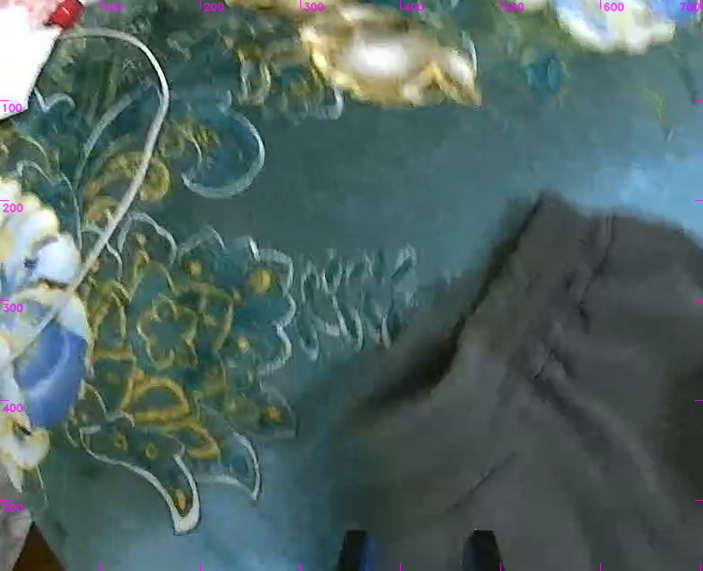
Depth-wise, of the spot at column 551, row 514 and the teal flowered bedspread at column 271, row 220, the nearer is the spot at column 551, row 514.
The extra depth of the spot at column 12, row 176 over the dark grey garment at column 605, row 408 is 0.09m.
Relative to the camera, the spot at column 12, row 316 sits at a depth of 0.33m.
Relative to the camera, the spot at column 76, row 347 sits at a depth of 0.32m.
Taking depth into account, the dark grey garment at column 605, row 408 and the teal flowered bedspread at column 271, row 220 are 0.22m apart.
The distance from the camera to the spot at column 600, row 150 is 0.33m.
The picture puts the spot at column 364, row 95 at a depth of 0.36m.
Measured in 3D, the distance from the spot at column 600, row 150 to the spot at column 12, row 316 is 0.41m.
